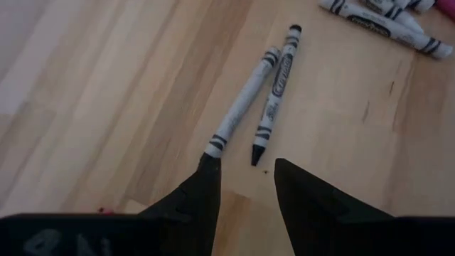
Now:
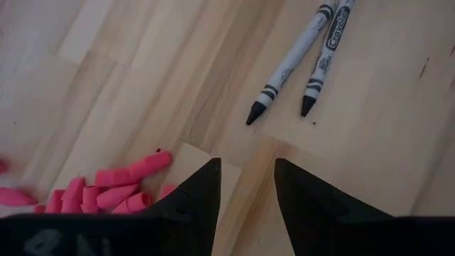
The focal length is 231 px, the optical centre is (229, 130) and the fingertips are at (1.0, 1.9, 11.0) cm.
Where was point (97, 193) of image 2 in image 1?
out of view
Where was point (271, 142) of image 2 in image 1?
[223, 195]
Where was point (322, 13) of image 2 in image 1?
[267, 60]
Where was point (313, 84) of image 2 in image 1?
[261, 132]
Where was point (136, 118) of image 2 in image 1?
[76, 173]
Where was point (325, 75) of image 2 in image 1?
[273, 122]
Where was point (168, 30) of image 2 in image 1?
[113, 77]
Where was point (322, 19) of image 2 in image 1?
[267, 66]
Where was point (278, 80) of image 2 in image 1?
[226, 129]
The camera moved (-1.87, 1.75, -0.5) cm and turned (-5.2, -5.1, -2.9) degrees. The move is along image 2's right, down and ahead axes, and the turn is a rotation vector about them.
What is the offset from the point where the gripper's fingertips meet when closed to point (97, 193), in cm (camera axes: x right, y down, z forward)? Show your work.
Match in image 1: out of view, so can't triangulate
Estimated depth ~ 14.0 cm
Right of the camera = (x - centre x) * depth / focal length = (97 - 229) * 14.0 / 231 = -8.0 cm
Down from the camera = (y - centre y) * depth / focal length = (193 - 130) * 14.0 / 231 = 3.8 cm
Offset = (right, down, depth) - fingertips = (-8.0, 3.8, 14.0) - (1.0, 1.9, 11.0) = (-9.0, 1.9, 3.0) cm
Would closing now pinch that exact spot? no
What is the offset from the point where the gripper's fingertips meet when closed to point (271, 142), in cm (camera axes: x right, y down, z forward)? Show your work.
Match in image 1: (223, 195)
Lens distortion: small
Without the rotation = (223, 195) rotated by (5.2, 5.1, 2.9) degrees = (241, 173)
Disparity in y = 173 - 142 = 31 px
Pixels from centre = 173 - 130 = 43 px
Depth = (focal length * move down - pixels from centre * move ahead) / disparity = (231 * 1.75 - 43 * (-0.5)) / 31 = (404.25 - (-21.5)) / 31 = 425.75 / 31 = 13.7 cm
Right of the camera = (x - centre x) * depth / focal length = (271 - 229) * 13.7 / 231 = 2.5 cm
Down from the camera = (y - centre y) * depth / focal length = (142 - 130) * 13.7 / 231 = 0.7 cm
Offset = (right, down, depth) - fingertips = (2.5, 0.7, 13.7) - (1.0, 1.9, 11.0) = (1.5, -1.2, 2.7) cm
Would closing now pinch that exact spot? no
